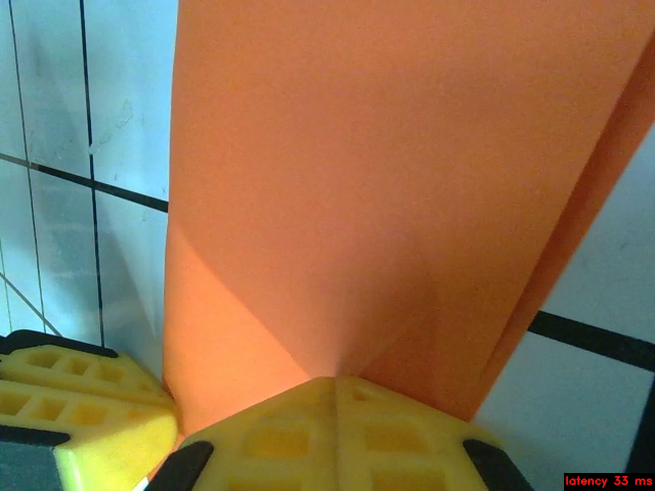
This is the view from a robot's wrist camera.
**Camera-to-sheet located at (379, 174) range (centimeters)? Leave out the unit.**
8

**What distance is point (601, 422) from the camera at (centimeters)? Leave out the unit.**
6

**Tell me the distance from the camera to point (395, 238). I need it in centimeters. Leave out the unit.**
8

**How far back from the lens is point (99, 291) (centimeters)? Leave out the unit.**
19

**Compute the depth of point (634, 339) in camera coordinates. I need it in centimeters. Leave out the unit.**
6

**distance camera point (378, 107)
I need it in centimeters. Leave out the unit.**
8

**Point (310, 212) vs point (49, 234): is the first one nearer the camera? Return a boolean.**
true

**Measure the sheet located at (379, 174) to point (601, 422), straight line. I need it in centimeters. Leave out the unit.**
5

